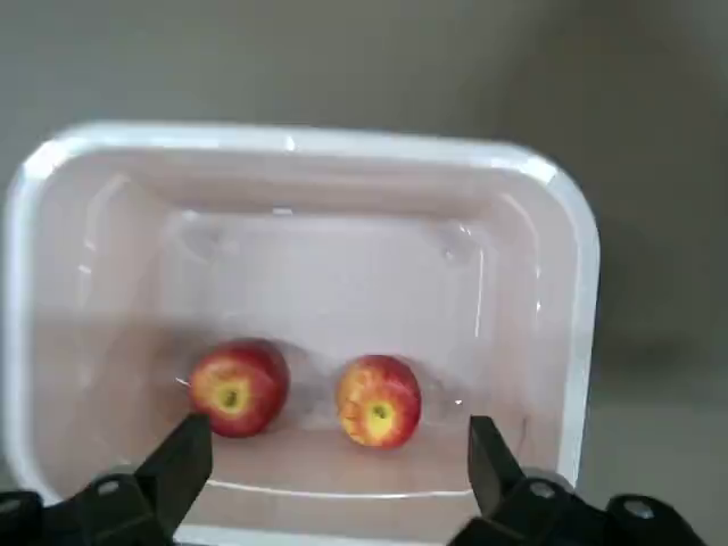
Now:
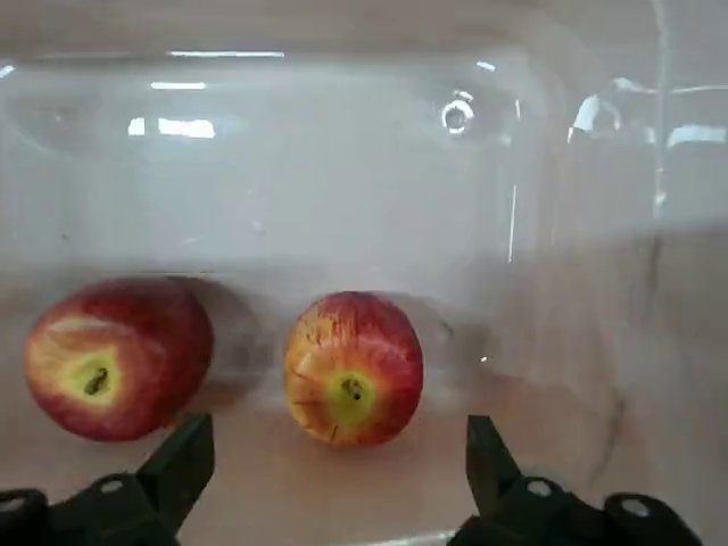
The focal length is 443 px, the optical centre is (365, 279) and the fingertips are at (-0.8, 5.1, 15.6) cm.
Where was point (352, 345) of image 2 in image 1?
[382, 386]
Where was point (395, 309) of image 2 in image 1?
[406, 367]
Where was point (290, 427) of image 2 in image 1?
[340, 434]
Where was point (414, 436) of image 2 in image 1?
[413, 446]
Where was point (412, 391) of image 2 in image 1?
[415, 416]
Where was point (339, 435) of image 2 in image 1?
[371, 440]
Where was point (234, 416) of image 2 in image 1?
[302, 428]
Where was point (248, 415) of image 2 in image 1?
[310, 427]
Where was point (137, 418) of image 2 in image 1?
[254, 423]
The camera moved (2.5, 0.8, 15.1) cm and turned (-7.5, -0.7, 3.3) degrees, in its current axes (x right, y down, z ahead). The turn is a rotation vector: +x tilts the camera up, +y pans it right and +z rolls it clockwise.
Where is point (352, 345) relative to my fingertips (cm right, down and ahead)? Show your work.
In image 1: (382, 386)
Lens distortion: small
Without the rotation = (382, 386) rotated by (7.5, 0.7, -3.3) degrees = (391, 325)
Disparity in x = 391 - 352 = 39 px
Pixels from centre = 391 - 365 = 26 px
Depth = (focal length · move right - pixels from centre · move ahead) / disparity = (443 · 2.5 - 26 · 15.1) / 39 = (1107.5 - 392.6) / 39 = 714.9 / 39 = 18.3 cm
Right of the camera = (x - centre x) · depth / focal length = (352 - 365) · 18.3 / 443 = -0.5 cm
Down from the camera = (y - centre y) · depth / focal length = (345 - 279) · 18.3 / 443 = 2.7 cm
From the fingertips = (right, down, depth) - fingertips = (-0.5, 2.7, 18.3) - (-0.8, 5.1, 15.6) = (0.3, -2.4, 2.7) cm
If I closed now, would that point be between the fingertips? no
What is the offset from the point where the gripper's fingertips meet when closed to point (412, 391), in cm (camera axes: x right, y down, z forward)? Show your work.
In image 1: (415, 416)
Lens distortion: small
Without the rotation = (415, 416) rotated by (7.5, 0.7, -3.3) degrees = (425, 352)
Disparity in y = 352 - 391 = -39 px
Pixels from centre = 352 - 279 = 73 px
Depth = (focal length · move down - pixels from centre · move ahead) / disparity = (443 · 0.8 - 73 · 15.1) / (-39) = (354.4 - 1102.3) / (-39) = -747.9 / (-39) = 19.2 cm
Right of the camera = (x - centre x) · depth / focal length = (412 - 365) · 19.2 / 443 = 2.0 cm
Down from the camera = (y - centre y) · depth / focal length = (391 - 279) · 19.2 / 443 = 4.9 cm
From the fingertips = (right, down, depth) - fingertips = (2.0, 4.9, 19.2) - (-0.8, 5.1, 15.6) = (2.8, -0.2, 3.6) cm
If I closed now, would that point be between the fingertips? no
